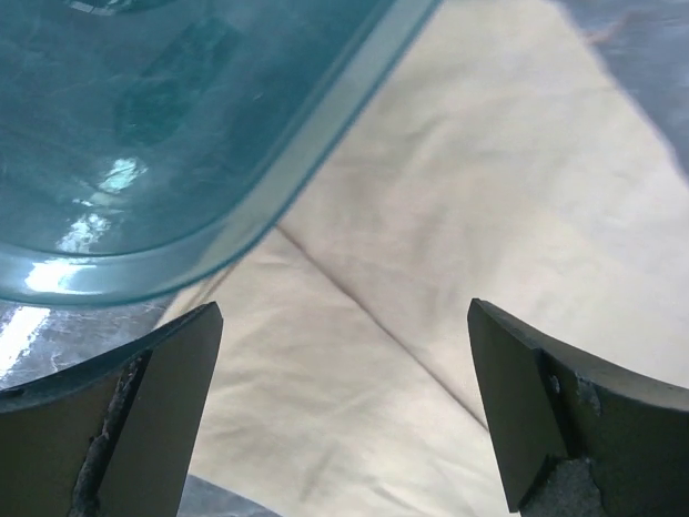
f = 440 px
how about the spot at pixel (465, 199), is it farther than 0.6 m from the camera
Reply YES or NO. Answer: NO
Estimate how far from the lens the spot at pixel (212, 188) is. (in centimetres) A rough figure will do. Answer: 21 cm
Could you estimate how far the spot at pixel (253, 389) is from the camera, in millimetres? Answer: 236 mm
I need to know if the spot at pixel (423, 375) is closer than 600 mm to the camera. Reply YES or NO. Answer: YES
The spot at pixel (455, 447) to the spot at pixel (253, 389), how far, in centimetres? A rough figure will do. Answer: 14 cm
